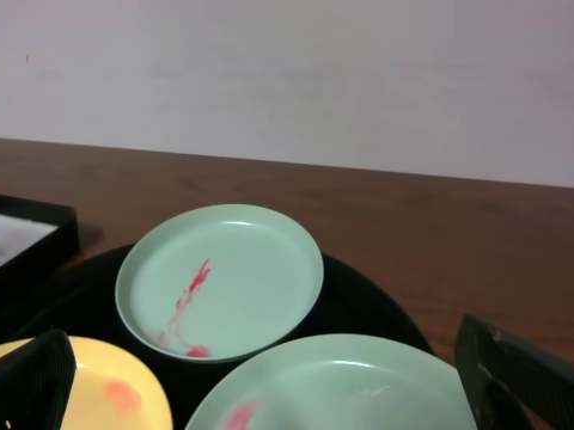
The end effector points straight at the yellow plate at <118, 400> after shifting 9.3 cm to the left and 15.7 cm down.
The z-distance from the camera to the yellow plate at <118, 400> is 26.6 cm.
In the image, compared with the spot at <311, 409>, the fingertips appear higher.
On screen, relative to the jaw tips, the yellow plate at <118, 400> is lower.
